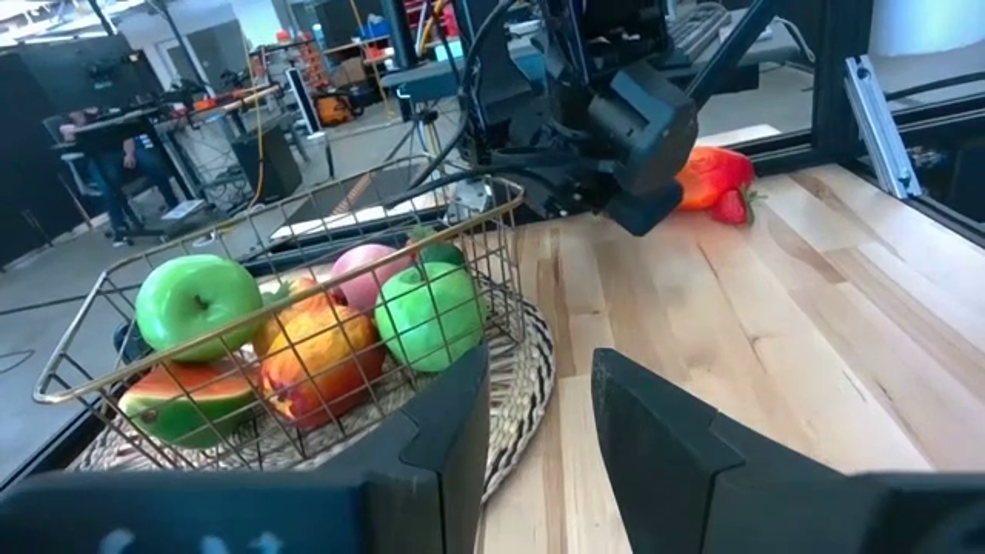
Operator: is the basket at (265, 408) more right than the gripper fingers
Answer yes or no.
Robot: no
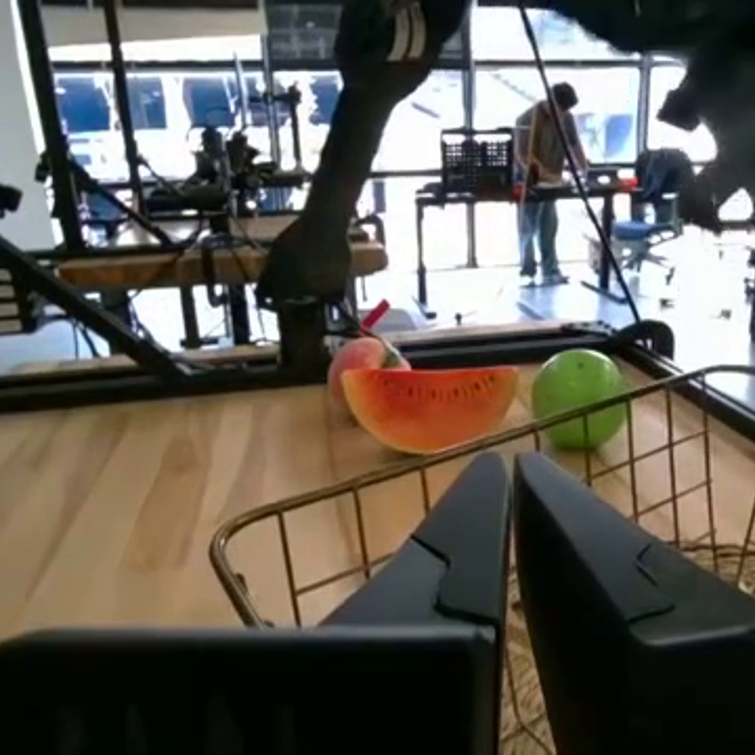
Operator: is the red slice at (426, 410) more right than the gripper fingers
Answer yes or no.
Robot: no
